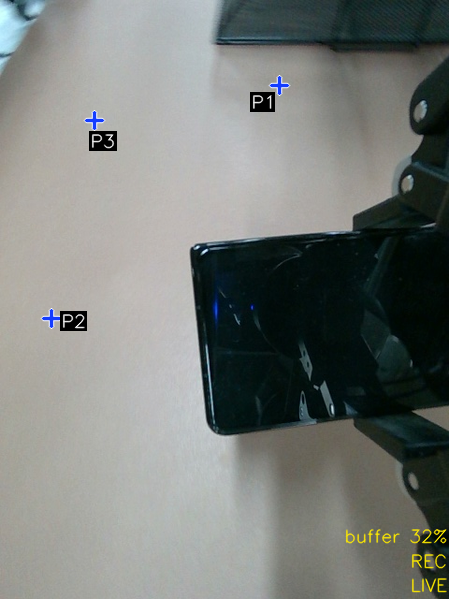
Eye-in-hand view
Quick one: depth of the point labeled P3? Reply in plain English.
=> Roughly 36.3 cm.
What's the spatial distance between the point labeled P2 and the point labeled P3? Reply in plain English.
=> approx 21.6 cm
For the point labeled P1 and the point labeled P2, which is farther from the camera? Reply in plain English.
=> I think the point labeled P1.
